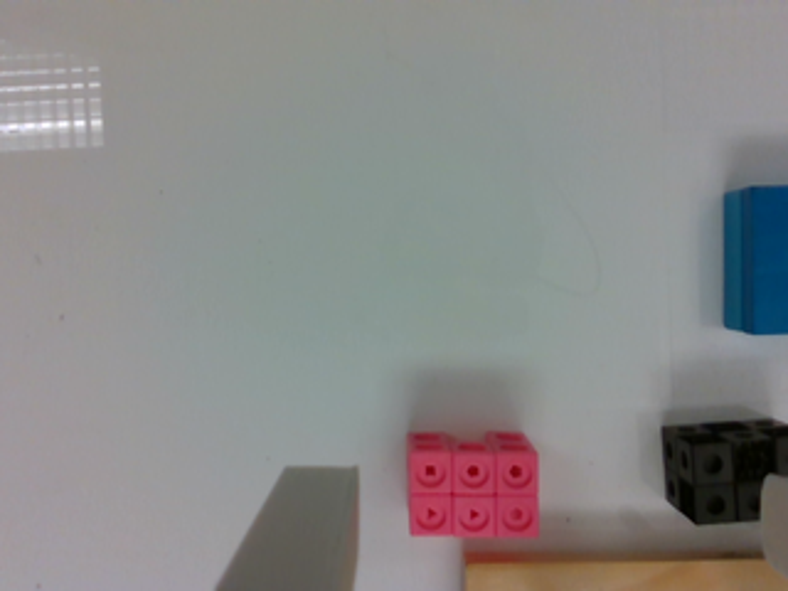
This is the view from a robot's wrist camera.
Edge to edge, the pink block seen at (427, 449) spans 1.9cm.
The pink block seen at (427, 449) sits 34.6cm from the camera.
